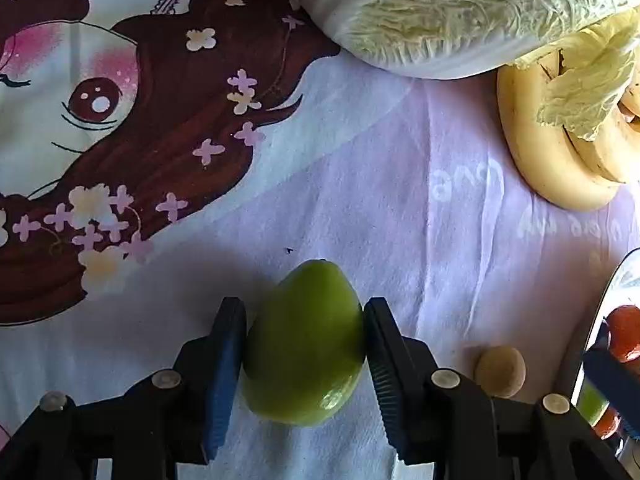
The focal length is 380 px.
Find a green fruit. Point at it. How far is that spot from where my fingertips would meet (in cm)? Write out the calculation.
Where the fingertips would meet: at (299, 310), depth ≈ 13.1 cm
Green fruit: at (303, 352), depth ≈ 9.8 cm
Forward = object depth − fingertip depth = 9.8 − 13.1 = -3.3 cm
Right of the fingertips ≈ 0.1 cm
Down from the fingertips ≈ 0.3 cm
Total distance = √(forward² + right² + down²) = √((-3.3)² + 0.1² + 0.3²) = 3.3 cm
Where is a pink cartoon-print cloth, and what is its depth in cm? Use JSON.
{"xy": [114, 133], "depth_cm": 12.2}
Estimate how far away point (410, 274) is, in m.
0.147
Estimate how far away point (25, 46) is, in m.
0.113
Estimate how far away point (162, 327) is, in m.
0.114
